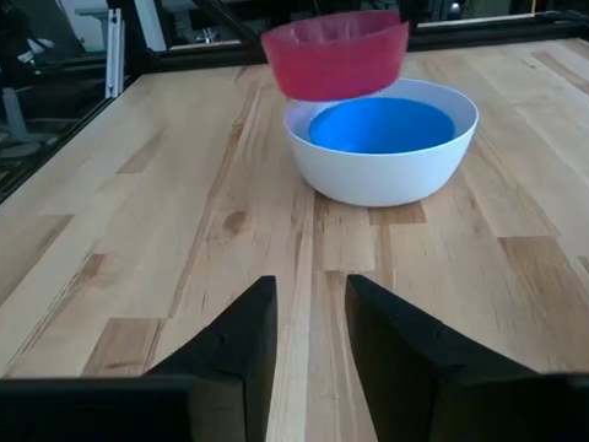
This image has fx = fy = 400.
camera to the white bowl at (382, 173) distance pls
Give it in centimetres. roughly 29.5 cm
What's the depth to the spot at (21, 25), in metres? roughly 0.725 m
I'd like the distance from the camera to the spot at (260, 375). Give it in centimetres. roughly 7.1 cm
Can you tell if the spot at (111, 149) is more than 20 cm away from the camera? yes
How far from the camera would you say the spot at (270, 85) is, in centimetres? roughly 59.7 cm
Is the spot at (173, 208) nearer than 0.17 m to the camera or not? no
